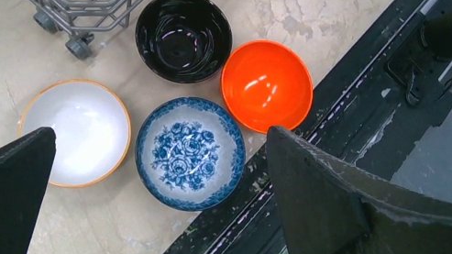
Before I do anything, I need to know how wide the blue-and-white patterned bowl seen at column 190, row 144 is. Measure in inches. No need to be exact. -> 5in
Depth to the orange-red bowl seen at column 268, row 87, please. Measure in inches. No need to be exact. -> 18in
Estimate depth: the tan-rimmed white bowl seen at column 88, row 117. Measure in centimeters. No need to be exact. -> 41cm
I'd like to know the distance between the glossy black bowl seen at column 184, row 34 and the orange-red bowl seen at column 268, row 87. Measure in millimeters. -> 124mm
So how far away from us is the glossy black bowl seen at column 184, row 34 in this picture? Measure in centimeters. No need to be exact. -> 45cm
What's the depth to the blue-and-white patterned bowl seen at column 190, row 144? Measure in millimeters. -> 426mm
